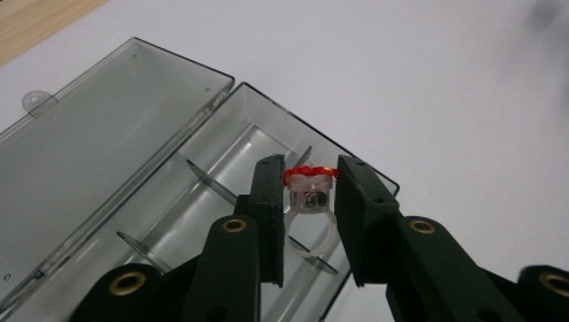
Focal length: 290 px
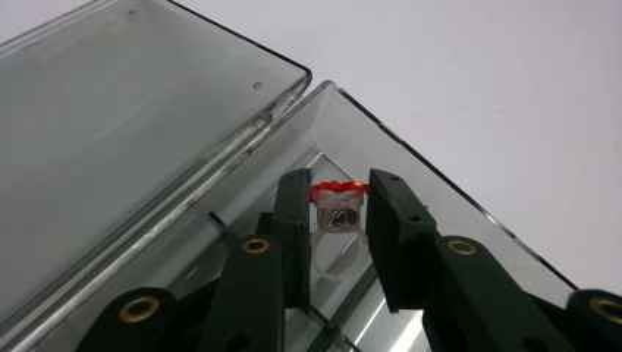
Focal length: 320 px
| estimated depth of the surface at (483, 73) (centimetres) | 19.9 |
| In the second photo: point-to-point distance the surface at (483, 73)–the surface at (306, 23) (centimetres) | 11.5 |
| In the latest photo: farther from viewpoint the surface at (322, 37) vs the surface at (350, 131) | surface at (322, 37) |
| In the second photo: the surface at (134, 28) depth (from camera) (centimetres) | 15.6 |
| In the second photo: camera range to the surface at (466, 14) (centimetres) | 21.5 |
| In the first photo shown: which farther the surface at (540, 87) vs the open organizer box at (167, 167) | surface at (540, 87) |
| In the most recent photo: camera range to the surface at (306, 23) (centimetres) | 18.6 |
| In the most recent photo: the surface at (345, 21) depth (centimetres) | 19.2 |
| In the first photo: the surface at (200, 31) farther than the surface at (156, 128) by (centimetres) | 5.5 |
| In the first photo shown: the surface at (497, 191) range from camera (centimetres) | 23.3 |
